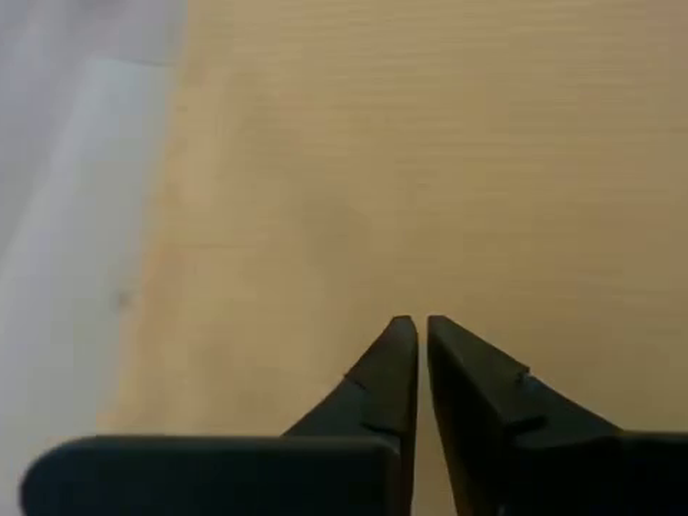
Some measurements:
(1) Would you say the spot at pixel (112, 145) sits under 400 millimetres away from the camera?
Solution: Yes
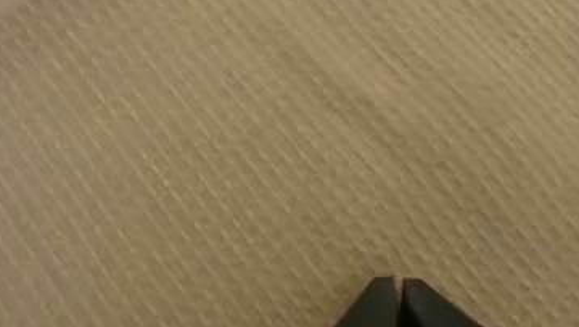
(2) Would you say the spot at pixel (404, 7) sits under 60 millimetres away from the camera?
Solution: No
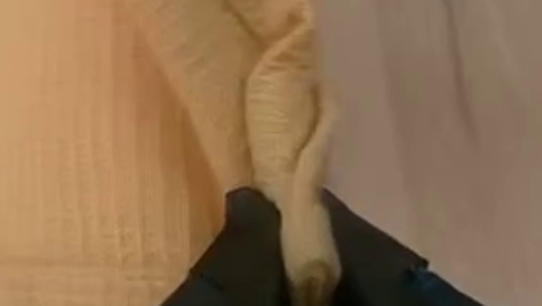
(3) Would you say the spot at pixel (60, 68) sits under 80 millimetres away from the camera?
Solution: No
